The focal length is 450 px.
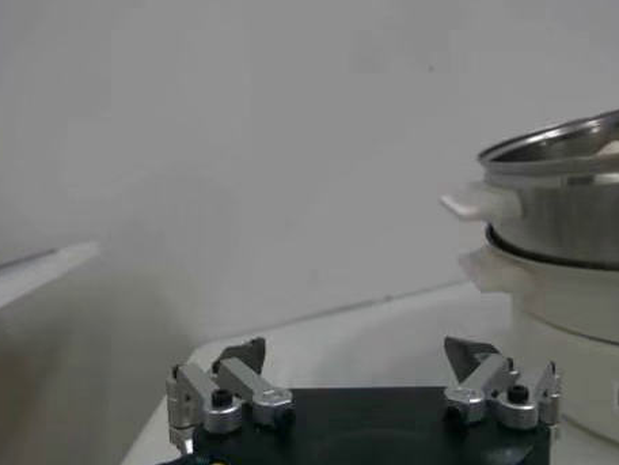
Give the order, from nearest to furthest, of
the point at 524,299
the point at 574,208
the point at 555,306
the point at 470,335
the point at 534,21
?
the point at 574,208 < the point at 555,306 < the point at 524,299 < the point at 470,335 < the point at 534,21

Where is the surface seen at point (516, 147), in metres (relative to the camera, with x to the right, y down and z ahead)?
(0.207, -0.085, 0.436)

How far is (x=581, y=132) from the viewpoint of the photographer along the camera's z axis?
1.461ft

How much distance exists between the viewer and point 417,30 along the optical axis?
24.20 inches

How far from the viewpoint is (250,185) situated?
2.208 feet

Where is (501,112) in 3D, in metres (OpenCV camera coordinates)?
(0.278, -0.174, 0.632)

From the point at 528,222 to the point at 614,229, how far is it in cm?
6.1

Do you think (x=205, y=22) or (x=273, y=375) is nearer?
(x=273, y=375)

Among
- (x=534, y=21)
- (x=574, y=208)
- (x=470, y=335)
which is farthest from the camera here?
(x=534, y=21)

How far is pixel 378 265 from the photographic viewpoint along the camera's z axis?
69.2cm

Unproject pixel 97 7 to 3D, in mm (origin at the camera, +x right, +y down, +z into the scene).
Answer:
(-290, -307, 627)

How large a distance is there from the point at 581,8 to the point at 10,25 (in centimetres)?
79.0

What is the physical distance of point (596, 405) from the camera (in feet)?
1.001

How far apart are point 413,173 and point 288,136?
0.192m

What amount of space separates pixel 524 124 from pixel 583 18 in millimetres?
159

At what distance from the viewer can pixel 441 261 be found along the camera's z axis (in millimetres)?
686

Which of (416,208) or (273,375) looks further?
(416,208)

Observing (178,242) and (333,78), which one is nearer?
(333,78)

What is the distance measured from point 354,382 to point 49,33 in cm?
62.1

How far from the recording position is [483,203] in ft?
1.082

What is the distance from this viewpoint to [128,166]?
67.4cm

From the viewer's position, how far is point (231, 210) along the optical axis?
0.682 metres

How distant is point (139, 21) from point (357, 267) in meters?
0.468
